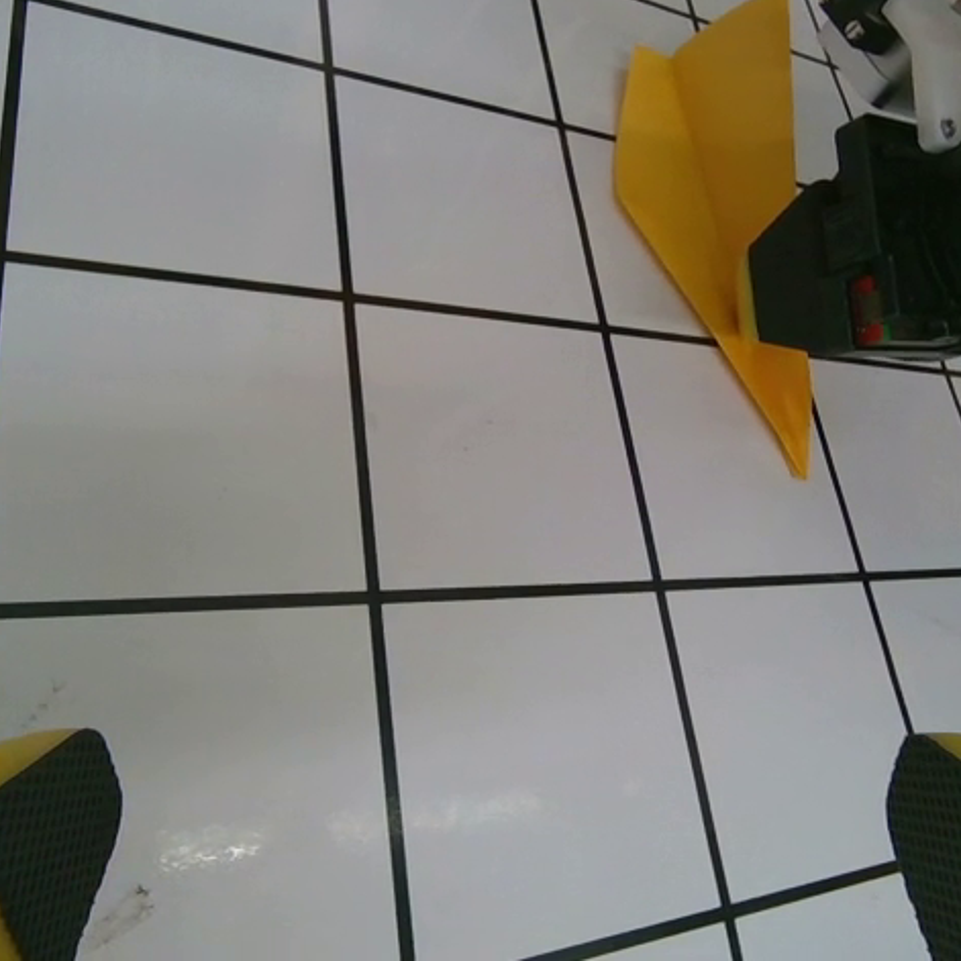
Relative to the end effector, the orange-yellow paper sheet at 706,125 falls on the right.
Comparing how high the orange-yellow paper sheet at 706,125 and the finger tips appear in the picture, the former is higher.
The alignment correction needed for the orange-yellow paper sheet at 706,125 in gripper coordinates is 9 cm to the right and 5 cm up.
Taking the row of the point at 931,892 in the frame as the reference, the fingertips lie above it.
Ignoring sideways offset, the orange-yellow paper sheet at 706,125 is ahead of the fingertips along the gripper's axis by 33 cm.
